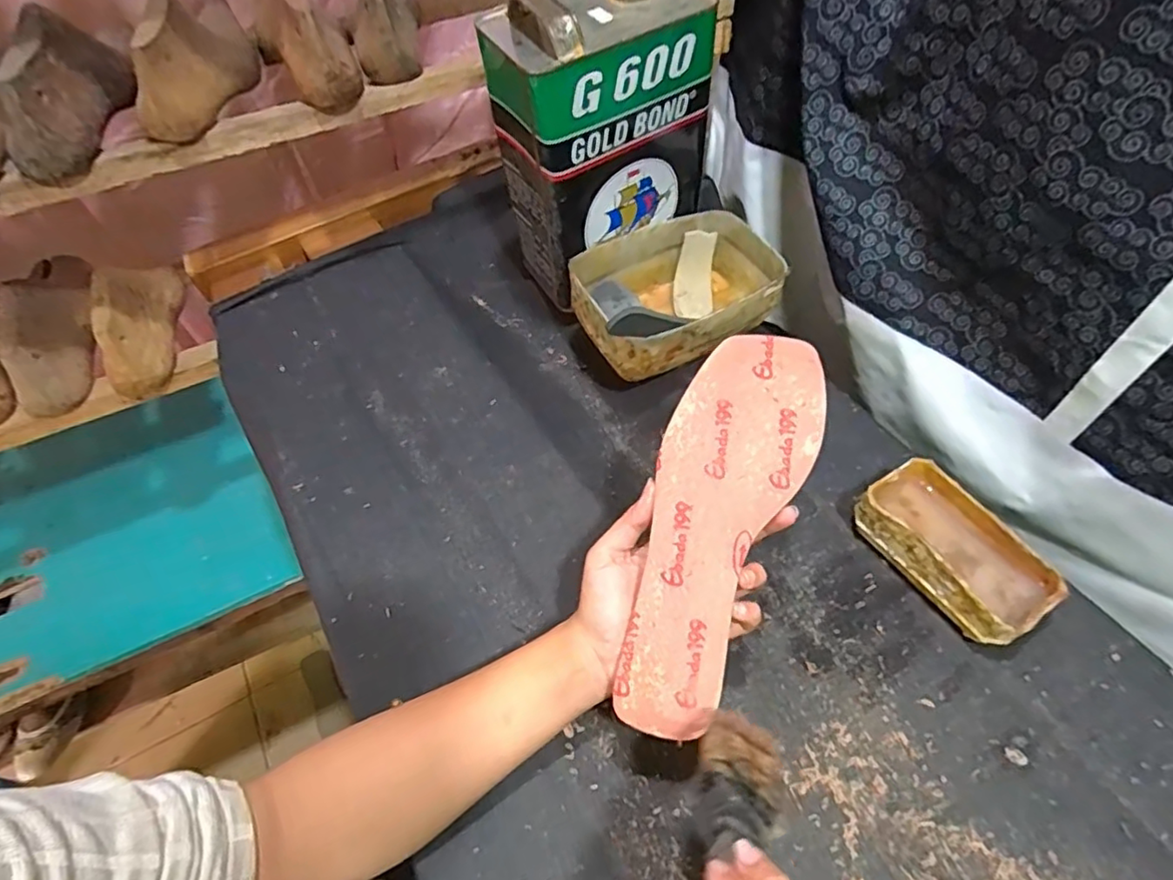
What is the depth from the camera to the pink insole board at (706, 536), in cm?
35.4
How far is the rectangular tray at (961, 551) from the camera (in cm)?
43.6
